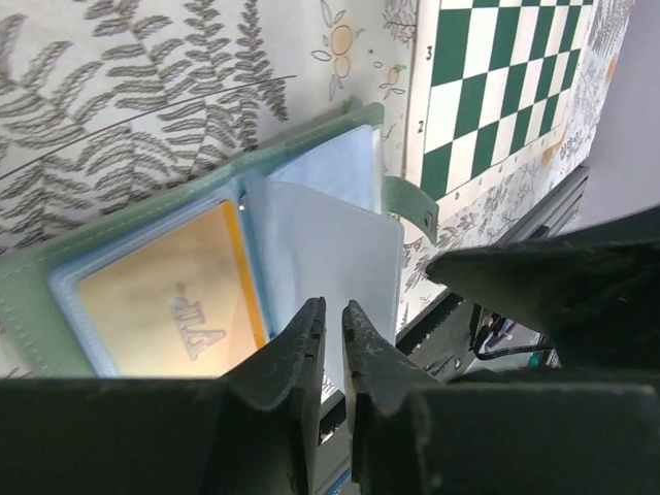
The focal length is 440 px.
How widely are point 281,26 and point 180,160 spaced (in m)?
0.058

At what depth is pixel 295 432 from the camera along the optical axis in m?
0.075

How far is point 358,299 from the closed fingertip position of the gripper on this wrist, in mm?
10

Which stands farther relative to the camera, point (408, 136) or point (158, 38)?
point (408, 136)

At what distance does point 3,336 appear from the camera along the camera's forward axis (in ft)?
0.380

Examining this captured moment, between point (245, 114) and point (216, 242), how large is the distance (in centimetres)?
4.5

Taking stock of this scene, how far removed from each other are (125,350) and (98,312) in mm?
15

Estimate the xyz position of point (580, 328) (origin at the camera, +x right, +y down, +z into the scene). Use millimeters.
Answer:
(104, 34, 180)

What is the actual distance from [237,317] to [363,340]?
78 mm

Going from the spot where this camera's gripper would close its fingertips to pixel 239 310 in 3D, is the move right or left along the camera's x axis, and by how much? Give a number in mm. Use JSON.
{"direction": "left", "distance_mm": 35}

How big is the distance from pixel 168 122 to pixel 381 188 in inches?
4.24

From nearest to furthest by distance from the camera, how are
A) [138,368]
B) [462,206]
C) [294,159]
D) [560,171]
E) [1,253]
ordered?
[1,253] → [138,368] → [294,159] → [462,206] → [560,171]

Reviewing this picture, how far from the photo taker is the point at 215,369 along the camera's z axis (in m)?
0.167

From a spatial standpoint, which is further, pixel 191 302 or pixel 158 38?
pixel 191 302

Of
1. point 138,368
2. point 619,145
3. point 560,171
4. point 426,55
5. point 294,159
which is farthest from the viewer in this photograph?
point 619,145

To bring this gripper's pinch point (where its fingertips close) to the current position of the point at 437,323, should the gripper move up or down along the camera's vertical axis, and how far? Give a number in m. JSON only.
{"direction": "down", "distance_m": 0.044}

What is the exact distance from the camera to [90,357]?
0.133 metres

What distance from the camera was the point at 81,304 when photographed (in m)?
0.127

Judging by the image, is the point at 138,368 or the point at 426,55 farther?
the point at 426,55

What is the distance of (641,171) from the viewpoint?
646mm

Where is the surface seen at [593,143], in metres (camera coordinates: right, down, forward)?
(0.406, -0.160, 0.672)

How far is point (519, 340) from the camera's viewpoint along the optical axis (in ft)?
1.677

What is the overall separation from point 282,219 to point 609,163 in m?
0.690

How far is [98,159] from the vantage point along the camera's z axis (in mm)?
120

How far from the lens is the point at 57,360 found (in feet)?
0.423

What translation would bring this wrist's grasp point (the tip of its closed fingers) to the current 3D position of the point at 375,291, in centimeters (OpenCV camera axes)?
(1.5, -0.6, 0.0)

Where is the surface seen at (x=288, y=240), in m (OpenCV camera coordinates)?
(-0.015, -0.002, 0.160)
